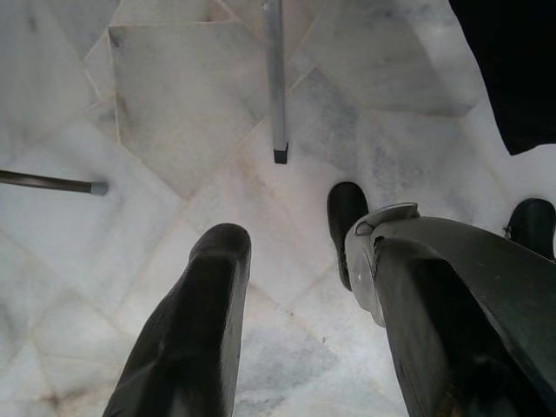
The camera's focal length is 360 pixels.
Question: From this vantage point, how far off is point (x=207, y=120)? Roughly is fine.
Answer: 63 centimetres

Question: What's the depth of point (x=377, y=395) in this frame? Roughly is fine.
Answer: 65 centimetres

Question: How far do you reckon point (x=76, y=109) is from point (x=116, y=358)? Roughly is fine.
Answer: 49 centimetres

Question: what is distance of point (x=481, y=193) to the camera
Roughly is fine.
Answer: 61 centimetres

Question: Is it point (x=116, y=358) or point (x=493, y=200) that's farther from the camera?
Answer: point (x=116, y=358)

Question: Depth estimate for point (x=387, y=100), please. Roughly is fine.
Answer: 61 centimetres

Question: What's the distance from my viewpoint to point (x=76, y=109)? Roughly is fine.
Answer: 65 centimetres

